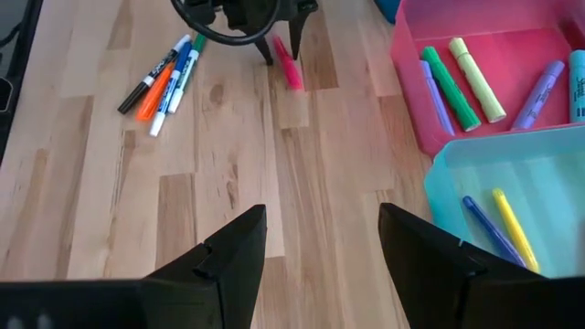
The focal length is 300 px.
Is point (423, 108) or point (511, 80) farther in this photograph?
point (511, 80)

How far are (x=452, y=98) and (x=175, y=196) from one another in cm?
33.6

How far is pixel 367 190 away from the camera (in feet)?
1.06

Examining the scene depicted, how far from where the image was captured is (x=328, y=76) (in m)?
0.38

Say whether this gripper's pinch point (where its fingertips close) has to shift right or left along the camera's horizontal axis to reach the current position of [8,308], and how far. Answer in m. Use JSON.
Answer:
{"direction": "left", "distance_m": 0.046}

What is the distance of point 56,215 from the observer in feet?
1.03

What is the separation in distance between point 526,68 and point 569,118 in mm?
81

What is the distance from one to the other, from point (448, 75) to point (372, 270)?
9.68 inches

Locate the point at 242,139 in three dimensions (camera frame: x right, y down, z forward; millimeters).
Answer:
(-65, -28, 347)

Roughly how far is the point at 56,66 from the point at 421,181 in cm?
48.2

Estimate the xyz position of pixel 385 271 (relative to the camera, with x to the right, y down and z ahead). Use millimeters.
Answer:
(86, 107, 293)

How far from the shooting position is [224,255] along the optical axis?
0.223 feet

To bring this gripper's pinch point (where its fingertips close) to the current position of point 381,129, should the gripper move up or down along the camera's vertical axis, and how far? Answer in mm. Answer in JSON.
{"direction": "up", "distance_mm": 59}

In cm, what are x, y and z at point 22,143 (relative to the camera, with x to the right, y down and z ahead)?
(-32.6, -2.4, 34.6)

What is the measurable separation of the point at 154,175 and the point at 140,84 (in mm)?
121

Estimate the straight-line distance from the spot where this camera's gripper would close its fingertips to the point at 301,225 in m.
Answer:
0.21

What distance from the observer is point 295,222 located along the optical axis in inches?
12.27

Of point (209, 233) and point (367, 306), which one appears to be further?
point (209, 233)

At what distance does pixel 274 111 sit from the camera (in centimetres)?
36.0

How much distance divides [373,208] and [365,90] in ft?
0.49

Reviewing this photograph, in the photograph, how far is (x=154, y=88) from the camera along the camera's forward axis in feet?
1.19

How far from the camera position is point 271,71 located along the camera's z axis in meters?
0.38

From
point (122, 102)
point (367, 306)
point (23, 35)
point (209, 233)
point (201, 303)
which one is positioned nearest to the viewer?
point (201, 303)

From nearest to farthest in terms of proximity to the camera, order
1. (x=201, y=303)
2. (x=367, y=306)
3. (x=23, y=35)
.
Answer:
(x=201, y=303) → (x=367, y=306) → (x=23, y=35)

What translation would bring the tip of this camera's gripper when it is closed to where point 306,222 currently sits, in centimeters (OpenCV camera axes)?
(-0.2, 4.3, 20.2)

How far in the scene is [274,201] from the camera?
32.0 centimetres

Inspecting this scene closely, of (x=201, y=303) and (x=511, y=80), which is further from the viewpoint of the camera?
(x=511, y=80)
